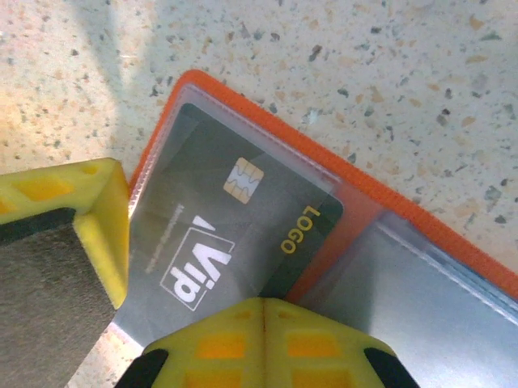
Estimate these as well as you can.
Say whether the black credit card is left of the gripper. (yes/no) yes
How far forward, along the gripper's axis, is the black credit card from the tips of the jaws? around 1.8 cm
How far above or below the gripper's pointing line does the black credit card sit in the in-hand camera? up 2.0 cm
